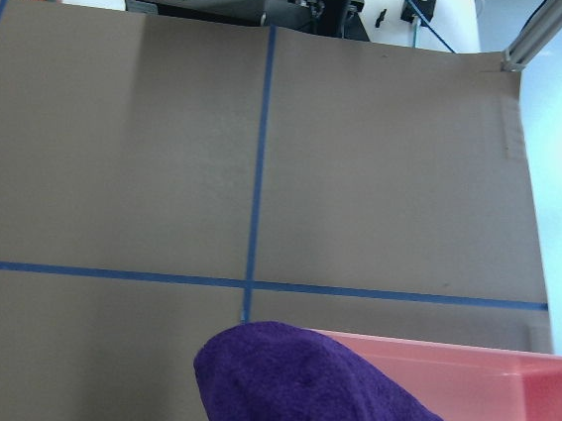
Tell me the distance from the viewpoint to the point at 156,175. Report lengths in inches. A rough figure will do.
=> The point at 156,175 sits about 24 in away.
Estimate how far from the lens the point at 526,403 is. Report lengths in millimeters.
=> 554 mm.
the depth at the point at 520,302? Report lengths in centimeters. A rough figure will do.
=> About 61 cm.
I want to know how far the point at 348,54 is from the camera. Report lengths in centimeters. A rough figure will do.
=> It's about 72 cm away.
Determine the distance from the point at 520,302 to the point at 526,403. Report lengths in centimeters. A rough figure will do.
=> Estimated: 13 cm.
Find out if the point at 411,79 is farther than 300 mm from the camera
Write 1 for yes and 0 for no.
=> 1
